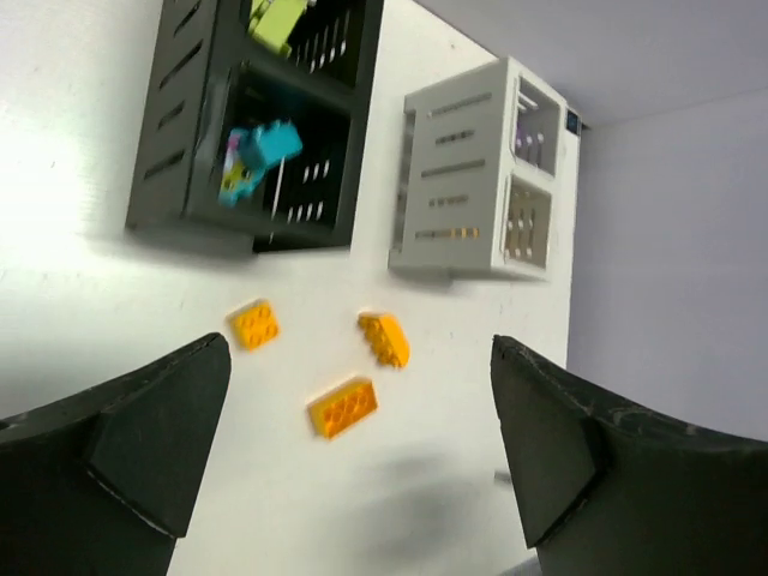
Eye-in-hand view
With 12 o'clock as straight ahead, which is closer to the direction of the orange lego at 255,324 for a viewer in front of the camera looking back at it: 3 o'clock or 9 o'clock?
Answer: 3 o'clock
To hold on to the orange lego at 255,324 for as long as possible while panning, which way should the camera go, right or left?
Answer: left
